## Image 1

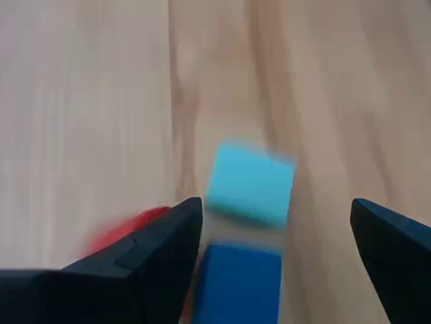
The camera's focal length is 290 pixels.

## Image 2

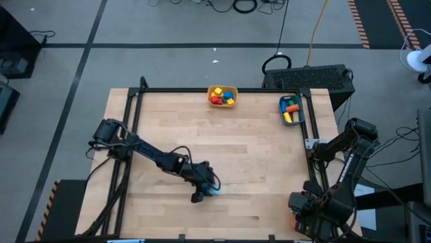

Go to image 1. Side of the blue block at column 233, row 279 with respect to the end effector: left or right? Left.
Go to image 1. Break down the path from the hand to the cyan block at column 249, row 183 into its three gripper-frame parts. Left: 1.0 cm; up: 0.8 cm; forward: 1.2 cm.
